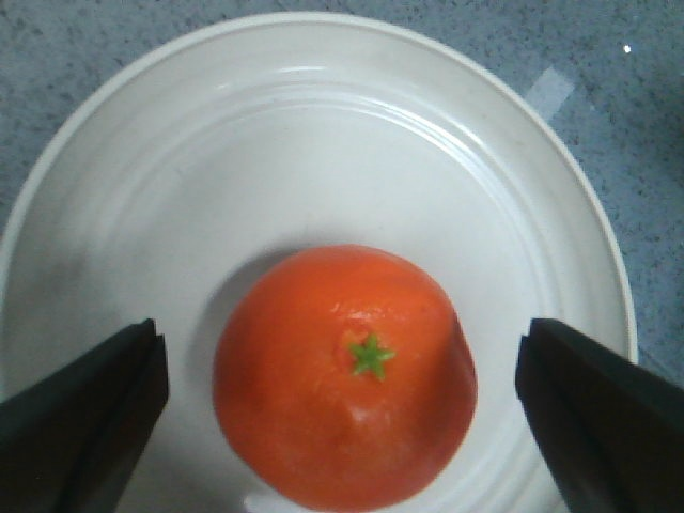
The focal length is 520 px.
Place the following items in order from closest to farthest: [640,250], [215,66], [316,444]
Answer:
[316,444], [215,66], [640,250]

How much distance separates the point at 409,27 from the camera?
22.1 cm

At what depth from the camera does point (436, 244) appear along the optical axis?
197mm

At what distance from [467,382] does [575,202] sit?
0.315 feet

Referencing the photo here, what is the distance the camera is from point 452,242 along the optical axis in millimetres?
199

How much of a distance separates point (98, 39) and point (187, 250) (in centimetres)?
7.9

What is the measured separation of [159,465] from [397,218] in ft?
0.366

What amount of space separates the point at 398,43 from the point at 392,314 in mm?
103

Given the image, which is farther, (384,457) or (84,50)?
(84,50)

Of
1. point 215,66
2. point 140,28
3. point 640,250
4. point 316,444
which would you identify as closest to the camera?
point 316,444

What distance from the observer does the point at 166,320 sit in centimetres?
16.3

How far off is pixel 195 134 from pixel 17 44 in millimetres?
63

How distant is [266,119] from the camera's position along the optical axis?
0.184m

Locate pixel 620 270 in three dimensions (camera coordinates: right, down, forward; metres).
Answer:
(0.099, 0.014, 0.189)

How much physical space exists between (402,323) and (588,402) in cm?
5.0

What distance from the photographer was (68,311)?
155 millimetres

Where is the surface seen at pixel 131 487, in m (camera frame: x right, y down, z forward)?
(-0.061, 0.073, 0.152)

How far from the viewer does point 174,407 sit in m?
0.160

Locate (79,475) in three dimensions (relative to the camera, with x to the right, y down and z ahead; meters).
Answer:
(-0.037, 0.034, 0.074)

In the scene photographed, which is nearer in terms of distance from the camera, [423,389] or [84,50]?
[423,389]

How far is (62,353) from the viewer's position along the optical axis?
0.149 metres

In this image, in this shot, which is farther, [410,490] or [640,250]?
[640,250]

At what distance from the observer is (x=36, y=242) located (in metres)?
0.140
